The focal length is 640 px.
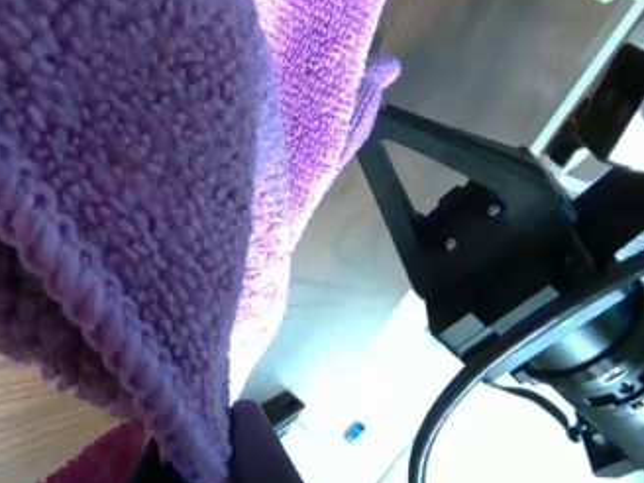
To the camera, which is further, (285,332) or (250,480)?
(285,332)

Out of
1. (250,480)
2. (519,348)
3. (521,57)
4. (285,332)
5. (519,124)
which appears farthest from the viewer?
(519,124)

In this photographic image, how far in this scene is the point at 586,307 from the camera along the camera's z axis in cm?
24.3

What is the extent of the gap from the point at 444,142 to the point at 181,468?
206 millimetres

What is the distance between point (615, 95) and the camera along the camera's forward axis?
0.251m

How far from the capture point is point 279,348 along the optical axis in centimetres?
46.8

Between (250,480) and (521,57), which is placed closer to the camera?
(250,480)

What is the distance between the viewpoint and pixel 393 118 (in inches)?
10.13

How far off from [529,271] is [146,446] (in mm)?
210

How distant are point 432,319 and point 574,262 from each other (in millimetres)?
54

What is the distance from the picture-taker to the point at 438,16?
11.92 inches

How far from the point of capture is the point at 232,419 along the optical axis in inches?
3.31

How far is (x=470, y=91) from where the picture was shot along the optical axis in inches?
18.17

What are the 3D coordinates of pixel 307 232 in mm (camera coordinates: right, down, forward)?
(-9, -5, 336)

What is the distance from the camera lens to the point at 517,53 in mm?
524

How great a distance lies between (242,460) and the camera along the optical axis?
73mm

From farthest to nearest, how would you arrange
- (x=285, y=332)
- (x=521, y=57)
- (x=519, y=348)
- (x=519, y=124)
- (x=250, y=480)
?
1. (x=519, y=124)
2. (x=521, y=57)
3. (x=285, y=332)
4. (x=519, y=348)
5. (x=250, y=480)

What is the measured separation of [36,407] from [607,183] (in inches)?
8.82

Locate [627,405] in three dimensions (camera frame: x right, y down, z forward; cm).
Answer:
(12.0, 6.5, 28.4)

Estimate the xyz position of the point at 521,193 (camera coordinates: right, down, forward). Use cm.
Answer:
(7.3, -1.8, 25.4)

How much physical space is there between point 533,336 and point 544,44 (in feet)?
1.427

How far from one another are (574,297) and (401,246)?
64 millimetres

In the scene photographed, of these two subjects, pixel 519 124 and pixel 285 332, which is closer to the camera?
pixel 285 332
